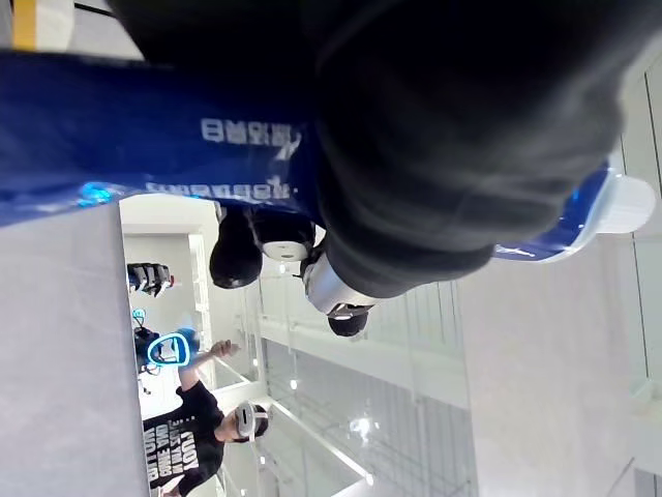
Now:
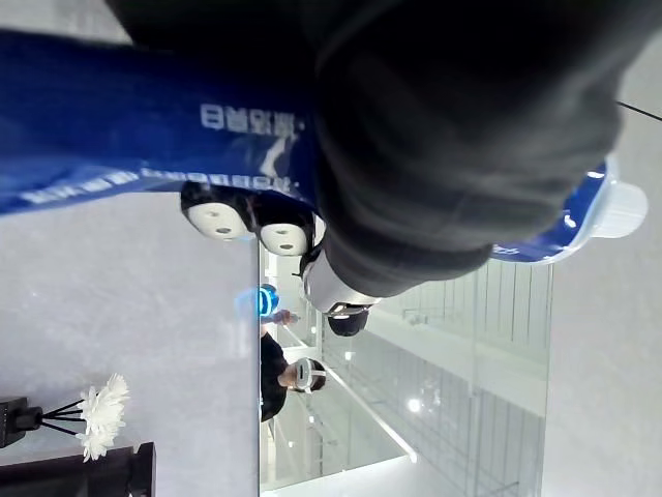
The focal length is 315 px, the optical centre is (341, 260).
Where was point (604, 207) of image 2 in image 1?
moved
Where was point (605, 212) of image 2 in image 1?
moved
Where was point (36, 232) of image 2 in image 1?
out of view
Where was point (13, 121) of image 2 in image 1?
on the gripper
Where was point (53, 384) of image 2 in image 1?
out of view
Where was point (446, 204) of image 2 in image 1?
on the gripper
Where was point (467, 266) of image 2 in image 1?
on the gripper
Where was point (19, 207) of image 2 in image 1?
on the gripper
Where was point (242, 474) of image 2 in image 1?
out of view
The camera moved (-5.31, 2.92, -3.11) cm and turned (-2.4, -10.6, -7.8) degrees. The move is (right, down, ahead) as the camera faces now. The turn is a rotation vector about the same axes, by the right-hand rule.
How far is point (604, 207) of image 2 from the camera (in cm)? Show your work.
Match in image 1: it moved, so can't triangulate
Depth ≈ 12.9 cm
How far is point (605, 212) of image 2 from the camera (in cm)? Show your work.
Match in image 1: it moved, so can't triangulate
Depth ≈ 13.1 cm
